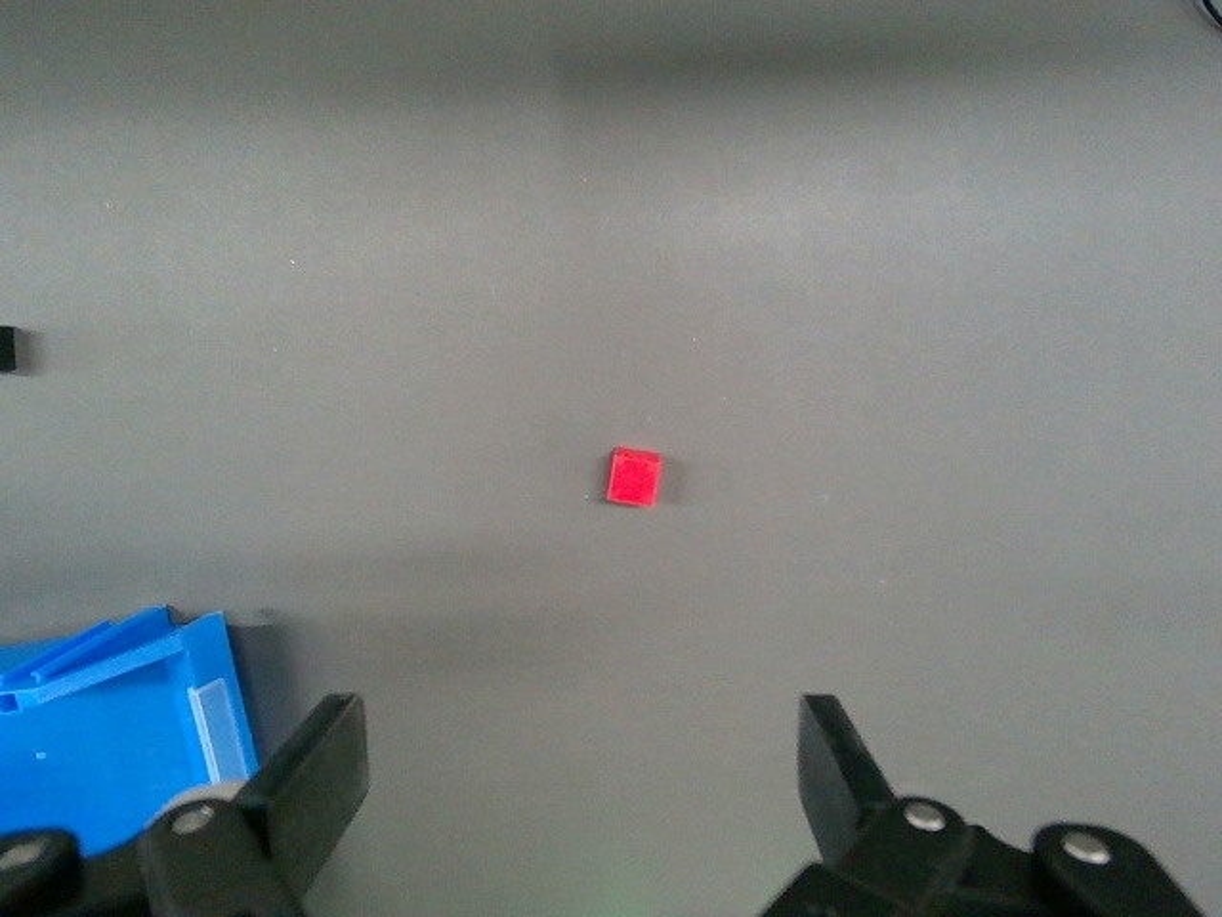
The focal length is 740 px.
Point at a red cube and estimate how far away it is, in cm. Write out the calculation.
Position in the image: (634, 467)
Opposite edges: (630, 505), (638, 450)
Size in pixels = sqrt((638 - 630)^2 + (505 - 450)^2) = 56 px
Real size ≈ 4.3 cm
Depth = focal length * real size / size in pixels = 740 * 4.3 / 56 = 56.8 cm
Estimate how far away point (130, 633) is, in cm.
58.8
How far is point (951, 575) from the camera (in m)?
0.608
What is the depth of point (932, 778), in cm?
64.5
